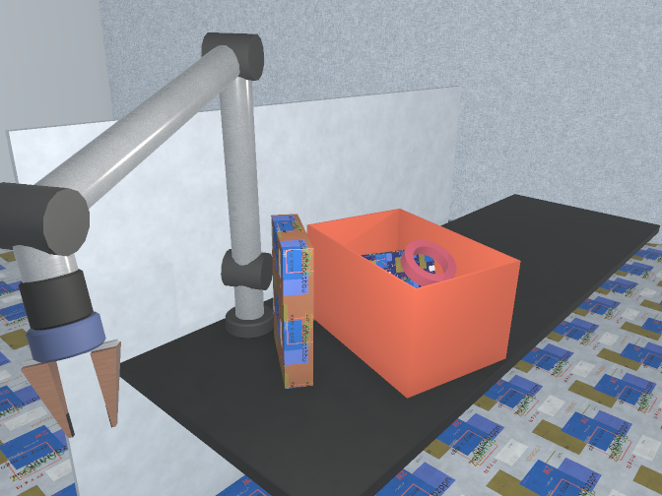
The z-distance from the camera to the box at column 293, row 299 is 97.1 cm.
Point column 39, row 277 sits 65.6 cm from the camera.
Of point column 393, row 317 and point column 132, row 495, the more distant from the viewpoint is point column 132, row 495.
